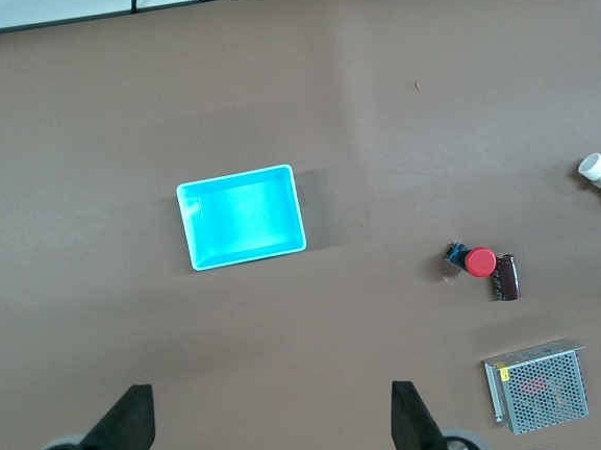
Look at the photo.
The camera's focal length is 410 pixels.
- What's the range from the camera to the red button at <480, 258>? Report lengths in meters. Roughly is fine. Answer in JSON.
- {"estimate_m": 0.50}
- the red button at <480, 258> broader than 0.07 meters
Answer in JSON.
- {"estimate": false}
